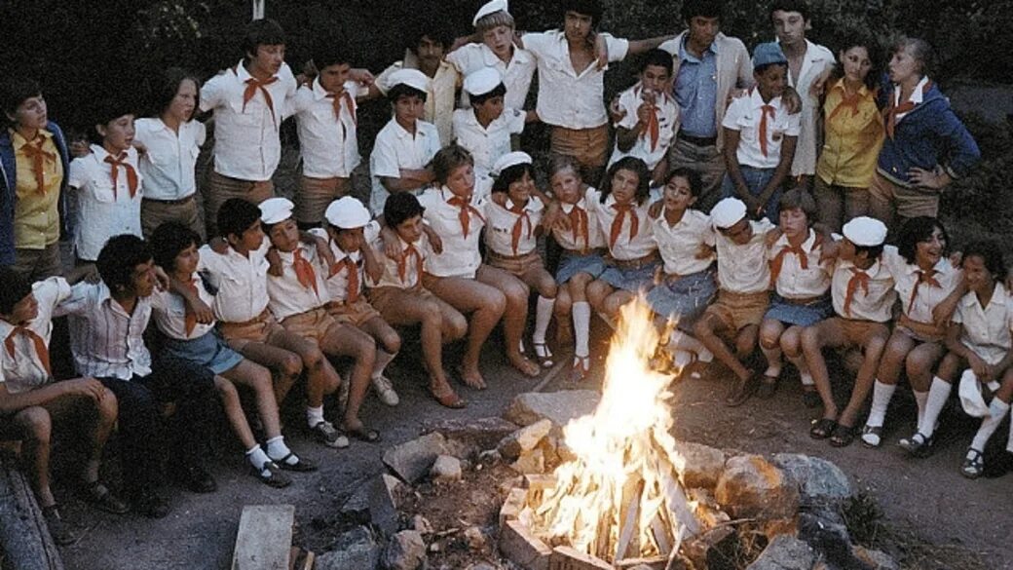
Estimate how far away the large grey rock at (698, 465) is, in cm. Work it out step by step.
Edge pixels: (681, 456), (726, 456)
Physical span ≈ 23.4 cm
Span in the image = 726 - 681 = 45 px
Focal length ≈ 1340 px
Depth = focal length * physical span / span in the image = 1340 * 23.4 / 45 = 696.8 cm
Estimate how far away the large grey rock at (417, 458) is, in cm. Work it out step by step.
Edge pixels: (385, 466), (445, 442)
Physical span ≈ 34.1 cm
Span in the image = sqrt((445 - 385)^2 + (466 - 442)^2) = 65 px
Depth = focal length * physical span / span in the image = 1340 * 34.1 / 65 = 703.0 cm
